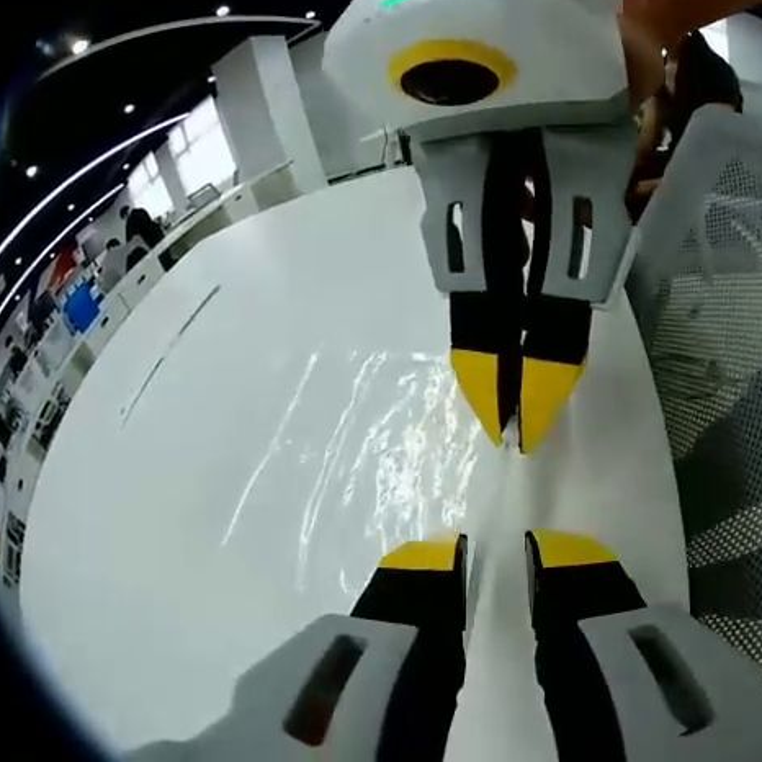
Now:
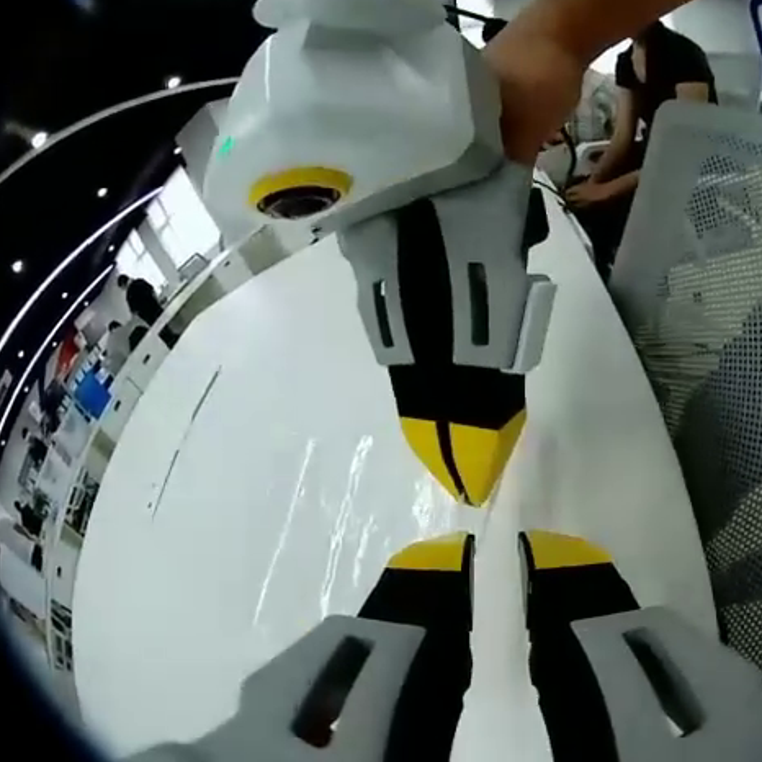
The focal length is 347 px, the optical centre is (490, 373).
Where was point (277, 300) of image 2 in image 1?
[287, 231]
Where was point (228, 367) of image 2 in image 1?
[226, 287]
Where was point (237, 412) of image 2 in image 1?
[230, 327]
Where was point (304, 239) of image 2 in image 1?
[319, 183]
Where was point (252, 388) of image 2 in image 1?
[249, 305]
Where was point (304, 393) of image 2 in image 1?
[303, 313]
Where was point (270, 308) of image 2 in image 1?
[279, 237]
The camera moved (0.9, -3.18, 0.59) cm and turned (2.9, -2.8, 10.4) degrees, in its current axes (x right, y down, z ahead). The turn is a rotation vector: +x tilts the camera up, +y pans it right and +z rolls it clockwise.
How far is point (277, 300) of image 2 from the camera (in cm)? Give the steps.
Same point in image 1: (287, 231)
Lens distortion: too large to triangulate
Depth ≈ 57.5 cm
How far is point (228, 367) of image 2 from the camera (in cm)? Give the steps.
Same point in image 1: (226, 287)
Lens distortion: too large to triangulate
Depth ≈ 45.6 cm
